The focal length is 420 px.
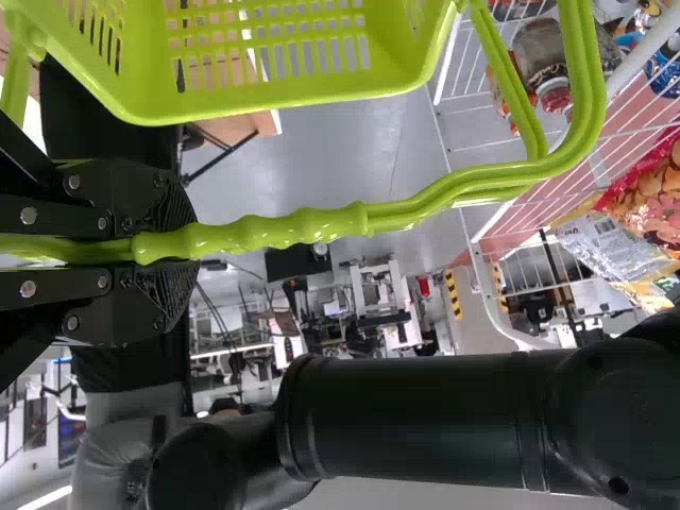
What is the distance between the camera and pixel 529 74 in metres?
0.60

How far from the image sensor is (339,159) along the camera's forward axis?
2.34 metres

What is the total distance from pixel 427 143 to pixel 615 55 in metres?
1.78

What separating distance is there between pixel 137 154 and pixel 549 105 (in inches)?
43.47

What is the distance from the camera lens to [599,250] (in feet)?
1.90

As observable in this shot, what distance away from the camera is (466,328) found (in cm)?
597.5

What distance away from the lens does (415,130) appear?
7.066 feet

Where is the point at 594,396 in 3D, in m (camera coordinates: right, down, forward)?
(0.112, 0.064, 0.181)

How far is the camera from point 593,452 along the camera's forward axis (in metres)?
0.18

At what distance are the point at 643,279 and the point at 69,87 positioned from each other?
1.38 m

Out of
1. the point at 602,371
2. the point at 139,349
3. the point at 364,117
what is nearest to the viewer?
the point at 602,371

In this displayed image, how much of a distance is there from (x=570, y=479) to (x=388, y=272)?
4.64 metres

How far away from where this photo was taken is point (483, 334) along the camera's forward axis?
19.543 ft

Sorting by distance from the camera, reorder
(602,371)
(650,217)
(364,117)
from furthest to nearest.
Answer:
(364,117)
(650,217)
(602,371)

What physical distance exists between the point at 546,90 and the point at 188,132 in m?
1.23

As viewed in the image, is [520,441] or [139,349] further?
[139,349]

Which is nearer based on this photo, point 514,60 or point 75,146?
point 514,60

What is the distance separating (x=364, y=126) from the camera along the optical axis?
2038 mm

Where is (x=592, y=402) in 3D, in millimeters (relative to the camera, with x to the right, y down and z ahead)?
(111, 66, 181)

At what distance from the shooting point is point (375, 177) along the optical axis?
2.67 metres

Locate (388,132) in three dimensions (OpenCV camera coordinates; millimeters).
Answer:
(251, -607, 2132)
